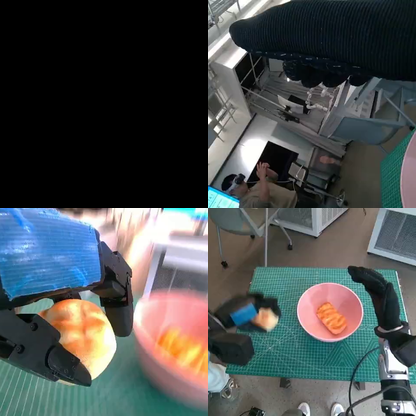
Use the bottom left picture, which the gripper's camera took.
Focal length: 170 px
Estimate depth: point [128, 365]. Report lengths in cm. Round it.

around 30 cm

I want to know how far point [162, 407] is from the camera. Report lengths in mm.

around 245 mm

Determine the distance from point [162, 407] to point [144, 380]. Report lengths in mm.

around 47 mm

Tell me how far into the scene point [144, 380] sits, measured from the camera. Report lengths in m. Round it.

around 0.28 m

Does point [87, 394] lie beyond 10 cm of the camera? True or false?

true

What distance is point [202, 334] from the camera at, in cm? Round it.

around 31 cm

